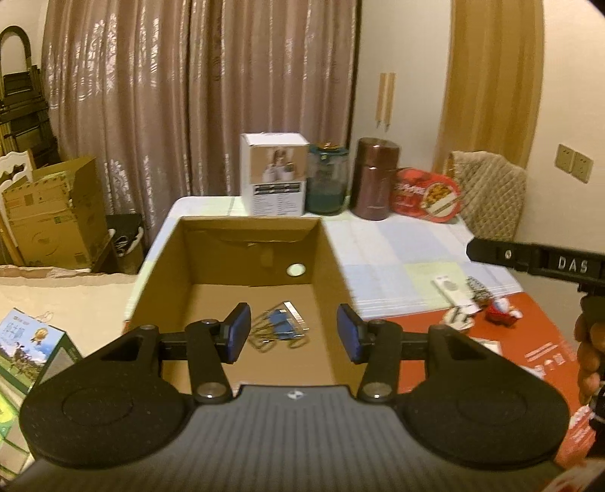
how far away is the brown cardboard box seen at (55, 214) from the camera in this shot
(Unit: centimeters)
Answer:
Looks like 77.2 centimeters.
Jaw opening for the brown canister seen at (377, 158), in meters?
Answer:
Around 0.097 meters across.
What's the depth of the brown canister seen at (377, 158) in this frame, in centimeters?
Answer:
I'd estimate 63.7 centimeters.
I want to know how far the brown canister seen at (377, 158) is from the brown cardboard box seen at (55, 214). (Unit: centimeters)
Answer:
That's roughly 110.8 centimeters.
